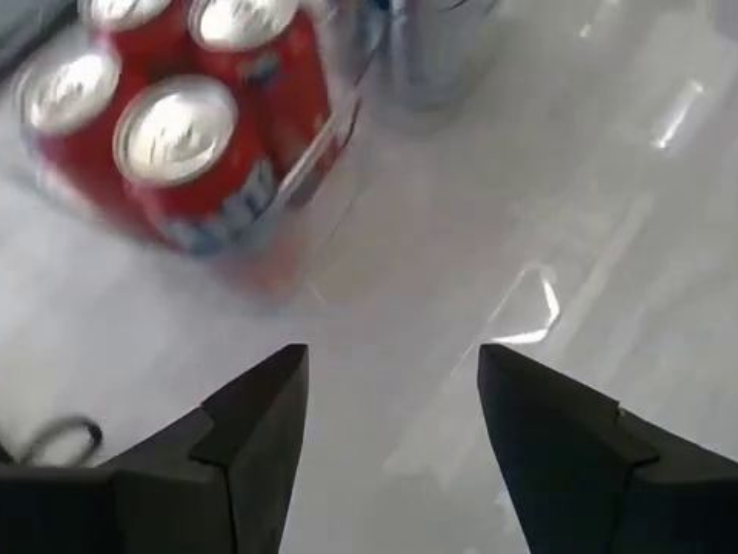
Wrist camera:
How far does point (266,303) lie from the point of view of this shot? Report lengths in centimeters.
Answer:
The camera is 33.1 centimeters from point (266,303).
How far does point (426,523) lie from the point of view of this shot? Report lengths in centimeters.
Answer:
27.2 centimeters from the camera.
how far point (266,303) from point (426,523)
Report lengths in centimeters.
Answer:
About 16.5 centimeters.
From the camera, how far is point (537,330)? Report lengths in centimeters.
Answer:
Around 30.6 centimeters.
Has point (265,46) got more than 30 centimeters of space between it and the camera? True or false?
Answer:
False.
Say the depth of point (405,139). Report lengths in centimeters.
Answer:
37.0 centimeters.
